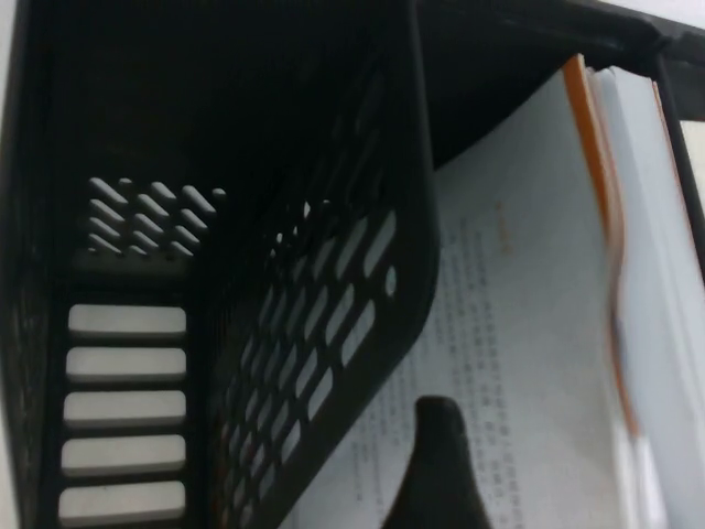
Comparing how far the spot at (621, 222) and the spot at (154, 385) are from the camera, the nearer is the spot at (621, 222).
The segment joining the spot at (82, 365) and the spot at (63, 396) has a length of 1.7 cm.
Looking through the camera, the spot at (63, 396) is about 33.3 cm away.
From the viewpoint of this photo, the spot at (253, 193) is 26.9 cm away.
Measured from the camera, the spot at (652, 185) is 18.5 cm away.
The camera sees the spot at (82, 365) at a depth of 34.1 cm.
